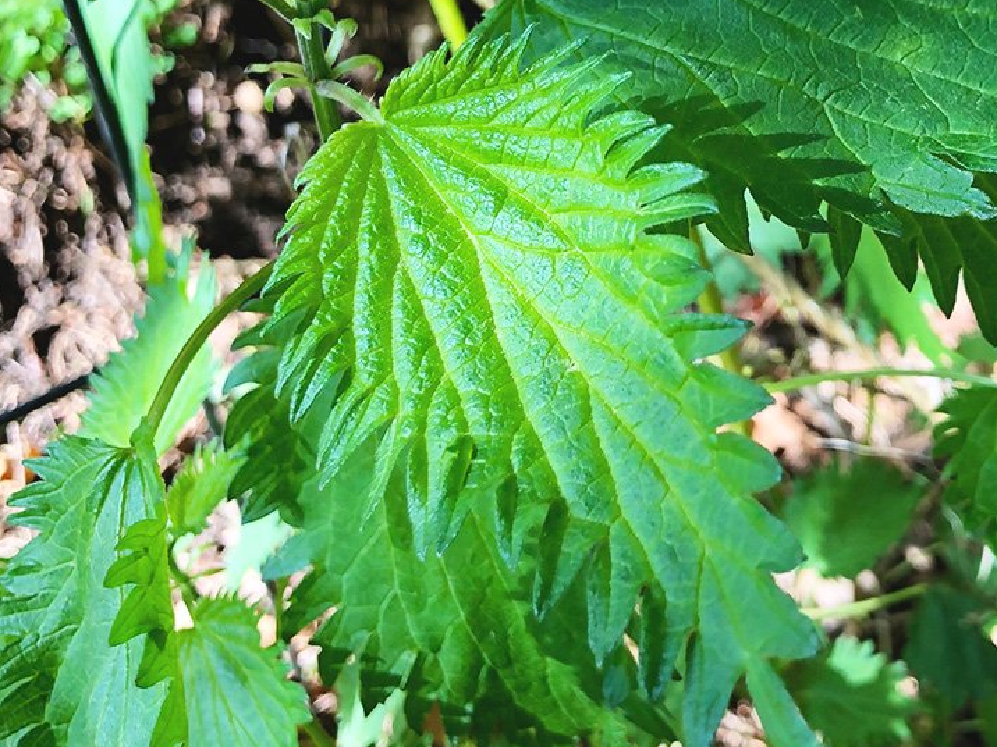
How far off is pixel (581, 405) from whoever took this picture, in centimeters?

19

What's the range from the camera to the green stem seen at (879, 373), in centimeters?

29

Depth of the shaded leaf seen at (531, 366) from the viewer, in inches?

8

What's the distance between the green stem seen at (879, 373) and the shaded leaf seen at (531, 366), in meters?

0.11

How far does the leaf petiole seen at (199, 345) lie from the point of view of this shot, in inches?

10

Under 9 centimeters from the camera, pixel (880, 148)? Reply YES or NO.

NO

